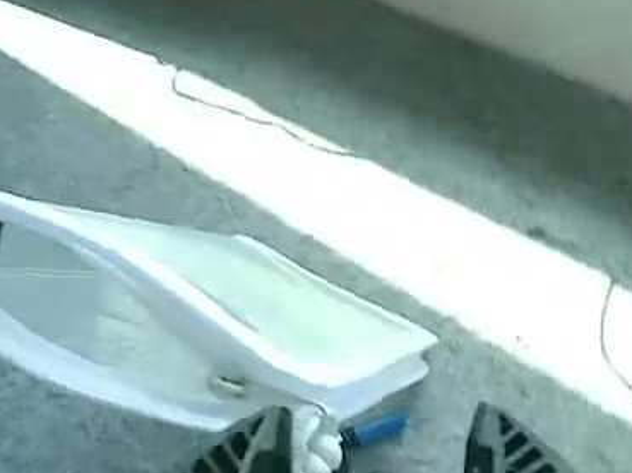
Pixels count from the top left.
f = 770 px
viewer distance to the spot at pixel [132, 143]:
486 millimetres
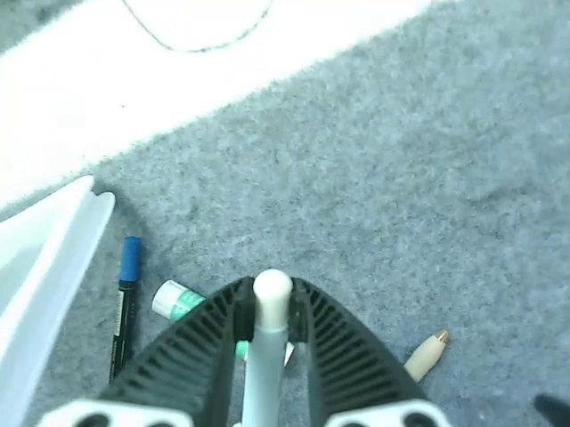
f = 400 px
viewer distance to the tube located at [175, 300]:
225 millimetres
